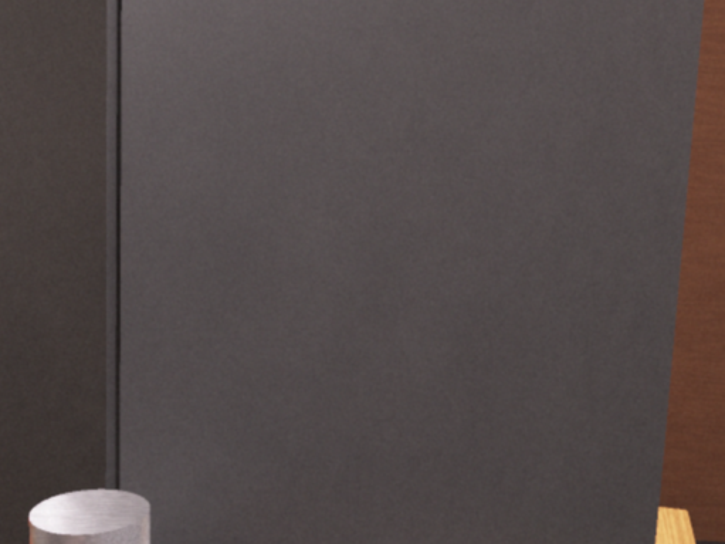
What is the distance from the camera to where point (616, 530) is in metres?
0.66

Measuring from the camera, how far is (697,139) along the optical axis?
2780 mm

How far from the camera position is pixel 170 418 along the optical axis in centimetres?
38.2

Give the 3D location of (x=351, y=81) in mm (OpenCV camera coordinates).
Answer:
(-5, -89, 427)

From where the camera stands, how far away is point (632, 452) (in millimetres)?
656

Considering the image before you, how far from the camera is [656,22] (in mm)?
605

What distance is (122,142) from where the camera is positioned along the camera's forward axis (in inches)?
13.87

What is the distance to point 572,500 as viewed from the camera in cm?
60.8

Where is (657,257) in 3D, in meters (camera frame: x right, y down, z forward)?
(0.213, -0.010, 0.646)

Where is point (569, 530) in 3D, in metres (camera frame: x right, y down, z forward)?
(0.141, 0.176, 0.610)

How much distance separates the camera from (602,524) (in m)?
0.64

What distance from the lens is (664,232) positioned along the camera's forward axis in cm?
64.9
